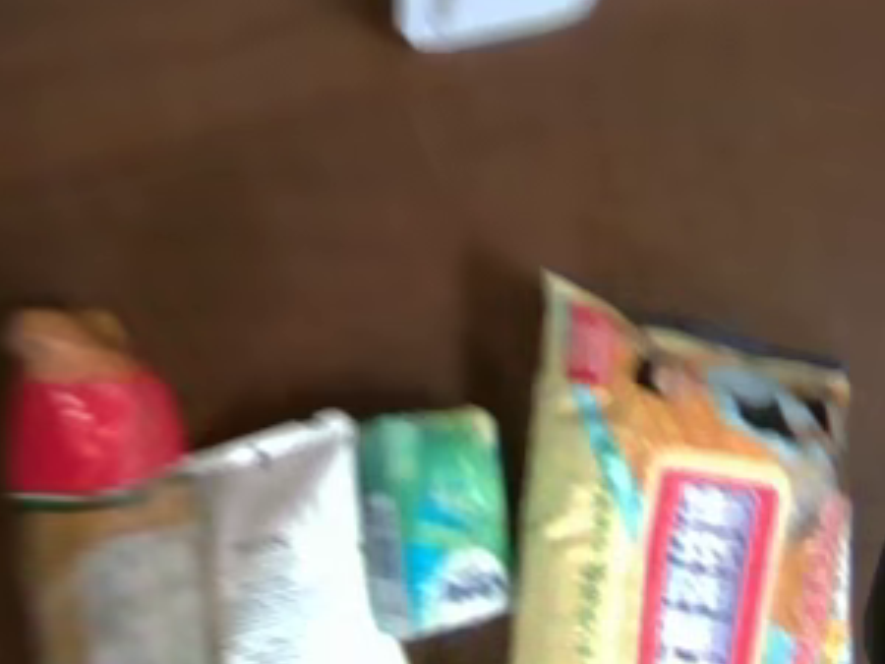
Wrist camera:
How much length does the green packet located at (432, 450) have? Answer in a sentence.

The longest visible dimension of the green packet located at (432, 450) is 3.0 inches.

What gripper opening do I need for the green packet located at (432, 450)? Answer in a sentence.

The green packet located at (432, 450) measures 2.1 inches across.

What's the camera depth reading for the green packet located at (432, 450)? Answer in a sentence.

The image puts the green packet located at (432, 450) at a depth of 13.8 inches.

